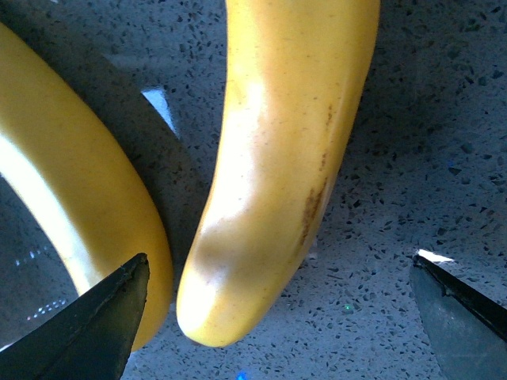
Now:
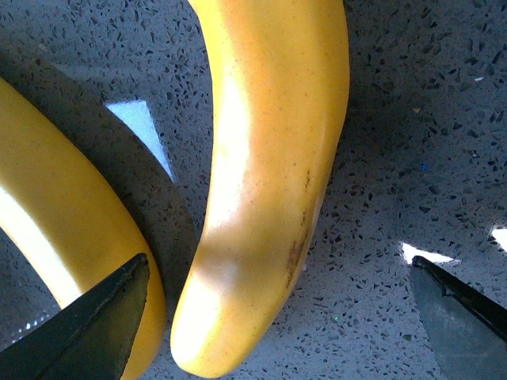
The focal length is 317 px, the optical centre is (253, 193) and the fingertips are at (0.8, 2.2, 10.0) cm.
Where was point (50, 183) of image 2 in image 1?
[58, 137]
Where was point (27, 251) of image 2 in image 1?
[37, 216]
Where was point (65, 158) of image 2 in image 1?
[75, 115]
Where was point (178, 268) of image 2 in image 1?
[187, 235]
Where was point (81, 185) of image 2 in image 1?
[90, 144]
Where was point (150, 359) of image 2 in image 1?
[155, 328]
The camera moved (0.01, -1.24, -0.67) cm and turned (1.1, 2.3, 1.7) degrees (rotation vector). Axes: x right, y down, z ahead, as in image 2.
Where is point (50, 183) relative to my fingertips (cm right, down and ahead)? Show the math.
Same point in image 1: (58, 137)
Lens distortion: small
Without the rotation = (58, 137) rotated by (-1.1, -2.3, -1.7) degrees = (39, 148)
Shift in y = 148 - 183 = -35 px
Pixels from centre = 148 - 193 = -45 px
Depth = (focal length · move down - pixels from centre · move ahead) / shift = (317 · (-1.24) - (-45) · (-0.67)) / (-35) = (-393.08 - 30.15) / (-35) = -423.23 / (-35) = 12.1 cm
Right of the camera ≈ -7.9 cm
Down from the camera ≈ -0.4 cm
Offset = (right, down, depth) - fingertips = (-7.9, -0.4, 12.1) - (0.8, 2.2, 10.0) = (-8.7, -2.6, 2.1) cm
Between the fingers? no
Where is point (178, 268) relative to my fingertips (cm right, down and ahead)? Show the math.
Same point in image 1: (187, 235)
Lens distortion: small
Without the rotation = (187, 235) rotated by (-1.1, -2.3, -1.7) degrees = (175, 244)
Shift in y = 244 - 268 = -24 px
Pixels from centre = 244 - 193 = 51 px
Depth = (focal length · move down - pixels from centre · move ahead) / shift = (317 · (-1.24) - 51 · (-0.67)) / (-24) = (-393.08 - (-34.17)) / (-24) = -358.91 / (-24) = 15.0 cm
Right of the camera = (x - centre x) · depth / focal length = (178 - 253) · 15.0 / 317 = -3.5 cm
Down from the camera = (y - centre y) · depth / focal length = (268 - 193) · 15.0 / 317 = 3.5 cm
Offset = (right, down, depth) - fingertips = (-3.5, 3.5, 15.0) - (0.8, 2.2, 10.0) = (-4.3, 1.3, 5.0) cm
Between the fingers? no
